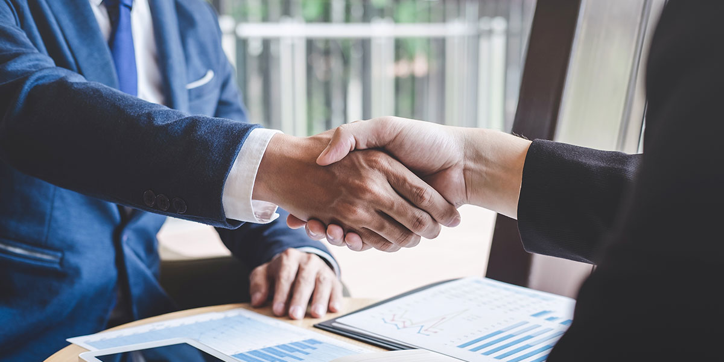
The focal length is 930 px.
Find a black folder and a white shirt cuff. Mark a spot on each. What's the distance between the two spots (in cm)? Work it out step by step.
Black folder: at (372, 338), depth ≈ 104.3 cm
White shirt cuff: at (246, 181), depth ≈ 109.2 cm
Offset in the image plane ≈ 22.8 cm
Depth offset = 109.2 − 104.3 = 4.9 cm
Distance = √(offset in the image plane² + depth offset²) = √(22.8² + 4.9²) = 23.3 cm
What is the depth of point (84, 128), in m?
1.090
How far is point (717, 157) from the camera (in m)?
0.664
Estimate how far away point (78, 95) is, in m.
1.104
